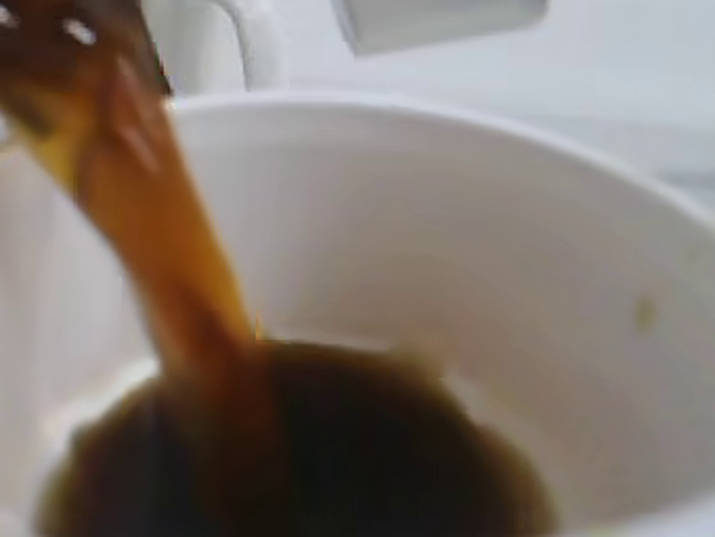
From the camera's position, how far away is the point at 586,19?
19.04 inches

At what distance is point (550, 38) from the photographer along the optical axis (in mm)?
462

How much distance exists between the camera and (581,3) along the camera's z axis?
50.5cm

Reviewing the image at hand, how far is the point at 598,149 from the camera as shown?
36.4 centimetres

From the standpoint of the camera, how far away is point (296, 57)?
0.444 m

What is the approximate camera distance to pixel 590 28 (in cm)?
47.2

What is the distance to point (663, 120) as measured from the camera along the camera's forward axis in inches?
15.15
